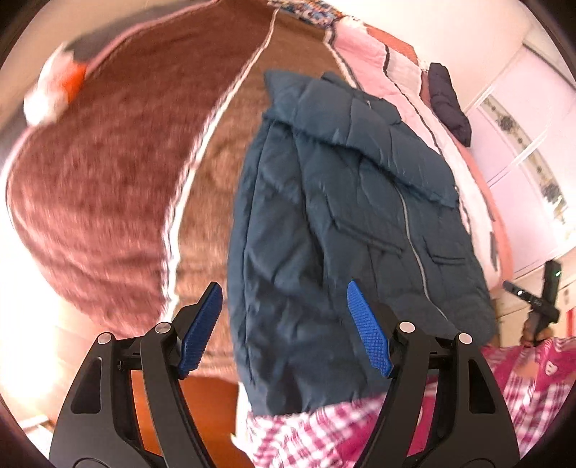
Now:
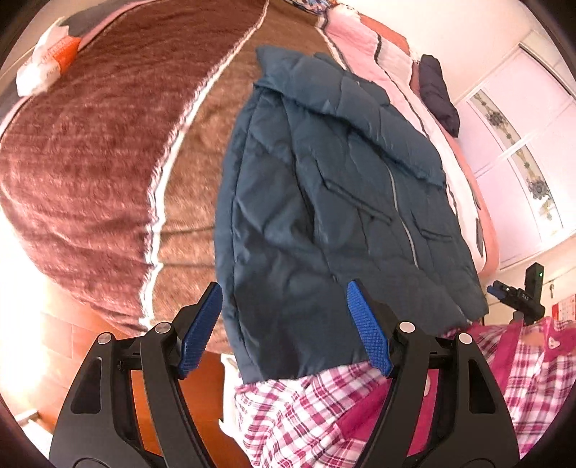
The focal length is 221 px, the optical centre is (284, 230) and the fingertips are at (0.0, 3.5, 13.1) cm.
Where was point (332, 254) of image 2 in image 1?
[340, 297]
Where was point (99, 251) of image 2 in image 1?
[117, 282]
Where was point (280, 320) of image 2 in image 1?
[287, 364]
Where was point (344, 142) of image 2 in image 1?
[355, 172]
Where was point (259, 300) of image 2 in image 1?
[269, 347]
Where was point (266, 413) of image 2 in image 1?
[274, 435]
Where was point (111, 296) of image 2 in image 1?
[129, 323]
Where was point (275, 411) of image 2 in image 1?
[282, 434]
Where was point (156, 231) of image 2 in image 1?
[172, 269]
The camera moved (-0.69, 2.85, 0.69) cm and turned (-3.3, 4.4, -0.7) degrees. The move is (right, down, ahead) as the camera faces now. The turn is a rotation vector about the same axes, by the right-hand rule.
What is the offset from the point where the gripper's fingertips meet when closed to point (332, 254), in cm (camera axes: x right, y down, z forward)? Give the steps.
Match in image 1: (340, 297)
Lens distortion: too large to triangulate
Depth ≈ 17.8 cm
Right of the camera = (x - centre x) × depth / focal length = (332 - 284) × 17.8 / 221 = 3.9 cm
Down from the camera = (y - centre y) × depth / focal length = (254 - 230) × 17.8 / 221 = 1.9 cm
From the fingertips = (right, down, depth) - fingertips = (3.9, 1.9, 17.8) - (0.0, 3.5, 13.1) = (3.9, -1.6, 4.7) cm
If I closed now, would that point be between the fingertips? no
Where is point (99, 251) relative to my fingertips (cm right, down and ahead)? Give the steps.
Match in image 1: (117, 282)
Lens distortion: too large to triangulate
Depth ≈ 21.2 cm
Right of the camera ≈ -24.2 cm
Down from the camera ≈ 2.7 cm
From the fingertips = (right, down, depth) - fingertips = (-24.2, 2.7, 21.2) - (0.0, 3.5, 13.1) = (-24.2, -0.8, 8.1) cm
If I closed now, would that point be between the fingertips? no
